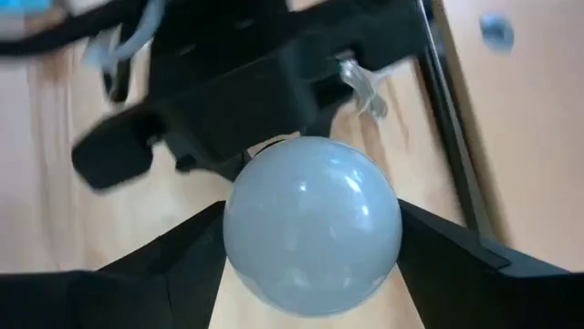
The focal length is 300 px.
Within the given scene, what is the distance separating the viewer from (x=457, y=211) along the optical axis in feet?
1.52

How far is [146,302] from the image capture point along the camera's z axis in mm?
54

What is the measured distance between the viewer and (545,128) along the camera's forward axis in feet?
1.73

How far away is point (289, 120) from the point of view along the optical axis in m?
0.10

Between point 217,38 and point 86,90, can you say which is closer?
point 217,38

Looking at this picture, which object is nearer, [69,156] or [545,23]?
[69,156]

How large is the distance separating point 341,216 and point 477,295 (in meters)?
0.04

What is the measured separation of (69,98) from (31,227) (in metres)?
0.17

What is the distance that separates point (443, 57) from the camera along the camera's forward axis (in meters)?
0.52

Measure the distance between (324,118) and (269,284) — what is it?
11.0cm

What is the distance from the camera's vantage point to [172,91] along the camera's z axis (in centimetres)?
9.3

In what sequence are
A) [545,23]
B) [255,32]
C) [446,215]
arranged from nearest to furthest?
[255,32] → [446,215] → [545,23]

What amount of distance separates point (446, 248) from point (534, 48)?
0.69m

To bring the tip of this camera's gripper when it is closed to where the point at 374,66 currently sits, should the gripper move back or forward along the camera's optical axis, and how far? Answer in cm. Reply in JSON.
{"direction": "forward", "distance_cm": 4.1}

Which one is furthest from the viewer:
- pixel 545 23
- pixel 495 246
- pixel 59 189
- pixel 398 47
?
pixel 545 23

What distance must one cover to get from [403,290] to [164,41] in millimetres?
435

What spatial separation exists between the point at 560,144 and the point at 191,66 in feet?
2.20

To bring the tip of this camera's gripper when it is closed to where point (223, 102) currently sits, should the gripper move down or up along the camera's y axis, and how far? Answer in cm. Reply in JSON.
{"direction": "up", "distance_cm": 3.8}

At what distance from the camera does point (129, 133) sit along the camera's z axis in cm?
14.7

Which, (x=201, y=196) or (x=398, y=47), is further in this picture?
(x=201, y=196)

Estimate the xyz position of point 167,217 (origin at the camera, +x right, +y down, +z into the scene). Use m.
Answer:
(-0.158, 0.067, 0.381)

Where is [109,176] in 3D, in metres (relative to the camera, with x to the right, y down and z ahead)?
(-0.091, 0.006, 0.149)

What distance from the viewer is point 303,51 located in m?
0.10

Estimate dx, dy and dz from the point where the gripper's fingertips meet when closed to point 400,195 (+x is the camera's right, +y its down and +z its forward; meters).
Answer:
(0.155, 0.028, 0.341)

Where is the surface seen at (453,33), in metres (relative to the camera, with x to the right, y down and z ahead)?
(0.293, -0.236, 0.531)

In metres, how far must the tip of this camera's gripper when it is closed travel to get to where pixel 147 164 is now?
0.10

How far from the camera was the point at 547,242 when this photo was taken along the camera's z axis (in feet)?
1.56
